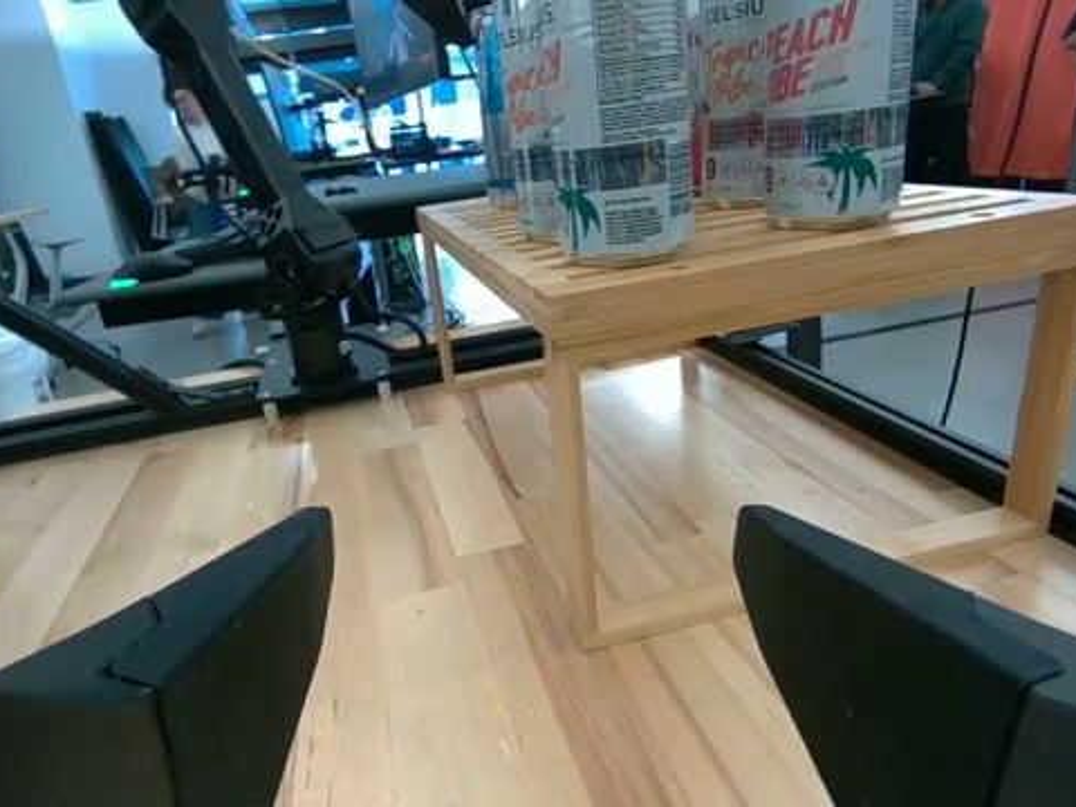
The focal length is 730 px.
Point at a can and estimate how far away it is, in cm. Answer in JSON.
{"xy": [841, 41], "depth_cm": 28.4}
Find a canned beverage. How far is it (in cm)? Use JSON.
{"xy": [731, 32], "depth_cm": 36.7}
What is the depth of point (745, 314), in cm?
29.0
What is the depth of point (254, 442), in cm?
62.9
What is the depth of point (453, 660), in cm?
34.2
